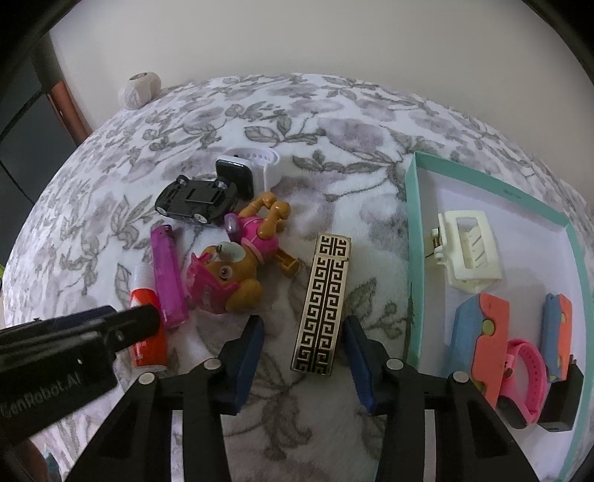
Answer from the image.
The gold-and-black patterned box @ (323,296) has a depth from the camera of 118 mm.
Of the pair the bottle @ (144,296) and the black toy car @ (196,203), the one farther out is the black toy car.
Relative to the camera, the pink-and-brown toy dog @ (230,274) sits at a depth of 112 mm.
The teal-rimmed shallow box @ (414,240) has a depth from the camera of 129 mm.
